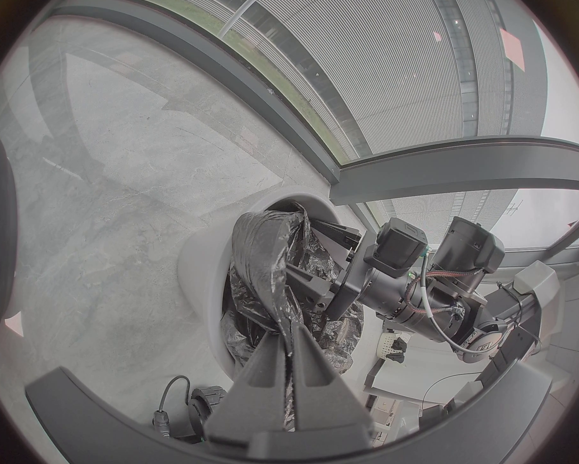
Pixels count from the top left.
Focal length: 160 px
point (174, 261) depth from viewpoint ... 27cm.
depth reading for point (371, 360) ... 144cm.
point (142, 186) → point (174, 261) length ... 15cm.
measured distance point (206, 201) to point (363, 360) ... 184cm.
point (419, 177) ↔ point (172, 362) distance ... 85cm.
